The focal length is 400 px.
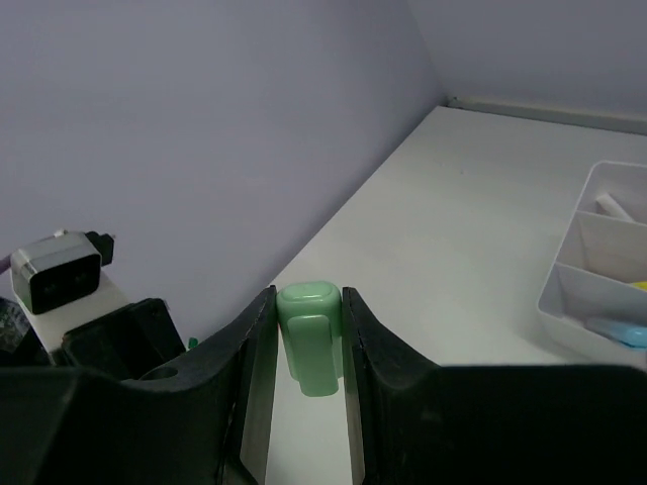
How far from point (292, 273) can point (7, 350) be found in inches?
19.98

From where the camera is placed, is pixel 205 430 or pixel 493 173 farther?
pixel 493 173

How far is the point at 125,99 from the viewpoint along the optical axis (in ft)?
1.86

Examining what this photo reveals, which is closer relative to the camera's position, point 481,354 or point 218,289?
point 481,354

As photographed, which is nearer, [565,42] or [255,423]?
[255,423]

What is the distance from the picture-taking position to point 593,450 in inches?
1.15

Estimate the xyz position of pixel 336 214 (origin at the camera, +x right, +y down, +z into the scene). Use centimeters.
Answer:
(2.1, -6.0, 78.8)

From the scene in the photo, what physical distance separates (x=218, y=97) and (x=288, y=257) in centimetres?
32.8

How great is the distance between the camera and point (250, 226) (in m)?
0.74

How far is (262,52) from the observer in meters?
0.63

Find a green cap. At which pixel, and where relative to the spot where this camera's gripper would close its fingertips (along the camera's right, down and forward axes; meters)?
[308,344], offset (-0.001, 0.016, -0.008)

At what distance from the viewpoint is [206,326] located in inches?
30.55

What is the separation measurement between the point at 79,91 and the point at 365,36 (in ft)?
1.54

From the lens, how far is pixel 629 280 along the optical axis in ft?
1.36

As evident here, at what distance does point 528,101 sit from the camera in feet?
2.24

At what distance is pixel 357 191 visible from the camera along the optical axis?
79.6 centimetres

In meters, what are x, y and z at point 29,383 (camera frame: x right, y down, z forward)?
(-0.025, 0.012, 0.033)

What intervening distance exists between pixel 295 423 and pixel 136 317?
1.194ft
